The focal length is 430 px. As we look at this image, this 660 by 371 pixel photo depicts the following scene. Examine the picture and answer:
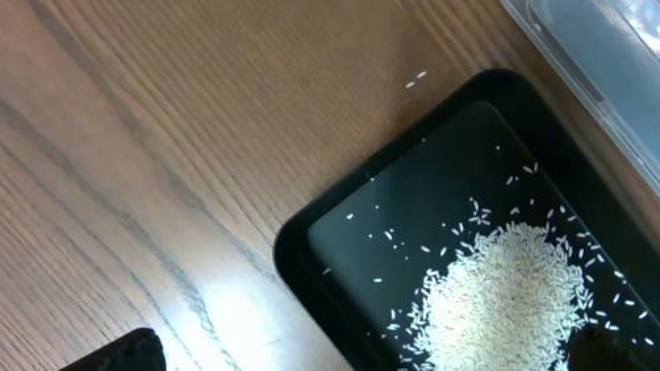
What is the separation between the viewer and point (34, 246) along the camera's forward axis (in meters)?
0.298

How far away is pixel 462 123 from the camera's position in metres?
0.285

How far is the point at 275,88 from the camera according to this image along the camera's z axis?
0.295m

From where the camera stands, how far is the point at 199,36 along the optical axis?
0.300m

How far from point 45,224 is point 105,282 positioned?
0.056 metres

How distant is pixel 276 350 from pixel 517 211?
0.188 m

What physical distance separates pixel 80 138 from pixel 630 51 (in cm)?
38.0

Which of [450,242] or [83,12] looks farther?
[83,12]

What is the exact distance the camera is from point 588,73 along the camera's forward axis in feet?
0.927

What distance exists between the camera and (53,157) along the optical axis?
0.985 ft

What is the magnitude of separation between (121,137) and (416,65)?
0.205 m

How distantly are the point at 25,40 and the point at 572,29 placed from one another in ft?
1.223

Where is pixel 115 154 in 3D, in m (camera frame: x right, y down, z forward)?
(-0.144, -0.020, 0.298)

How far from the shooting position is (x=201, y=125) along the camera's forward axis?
296 millimetres

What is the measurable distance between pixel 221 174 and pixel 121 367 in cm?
21.8

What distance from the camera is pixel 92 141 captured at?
0.299m

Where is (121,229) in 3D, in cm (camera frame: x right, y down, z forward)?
(-13.9, 3.0, 29.5)

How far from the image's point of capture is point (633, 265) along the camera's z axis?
0.273 metres

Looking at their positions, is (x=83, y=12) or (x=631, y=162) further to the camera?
(x=83, y=12)

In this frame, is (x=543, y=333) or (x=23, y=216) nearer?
(x=543, y=333)

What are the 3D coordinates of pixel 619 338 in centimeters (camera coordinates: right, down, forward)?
(20.0, 10.6, 27.4)
